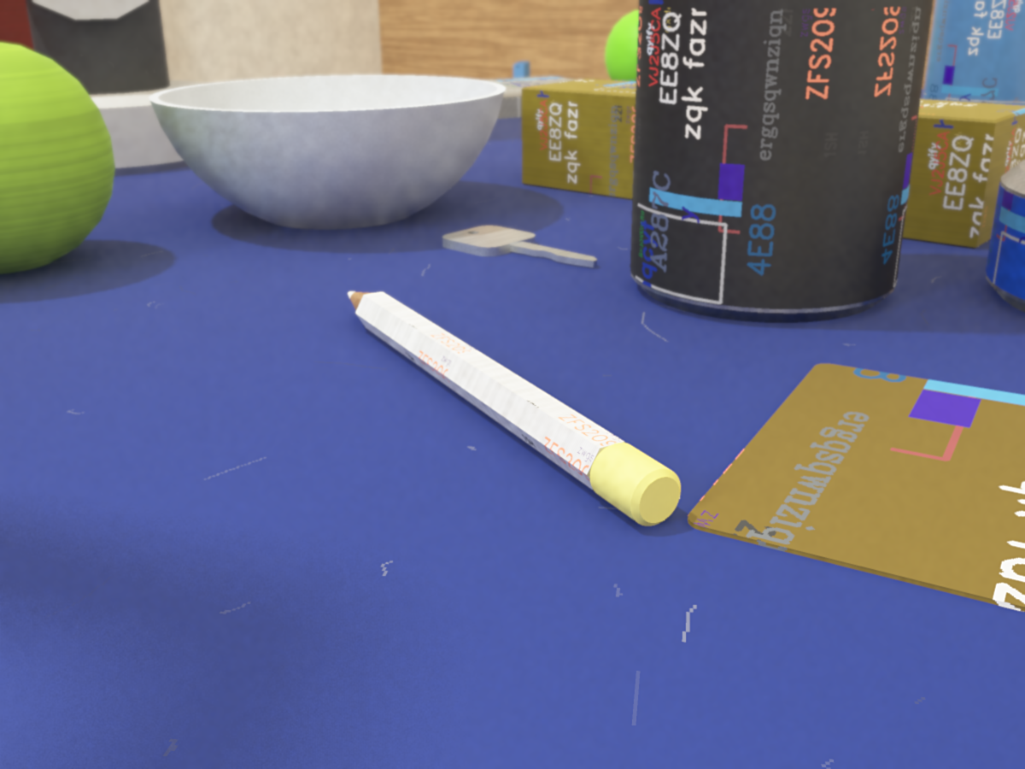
Q: Quick one: how much further out is the bowl at (332,146) than the pencil at (528,412)?
[a] 22.5 cm
[b] 13.8 cm
[c] 36.9 cm
[d] 60.3 cm
A: b
Q: Quick one: how much further out is point (995,11) than the key at (508,243)?
[a] 12.3 cm
[b] 24.4 cm
A: a
Q: Quick one: how much further out is point (978,179) than point (1005,308)?
[a] 2.5 cm
[b] 5.1 cm
A: b
Q: Quick one: how much further out is point (24,34) than point (282,340)?
[a] 74.3 cm
[b] 50.8 cm
A: b
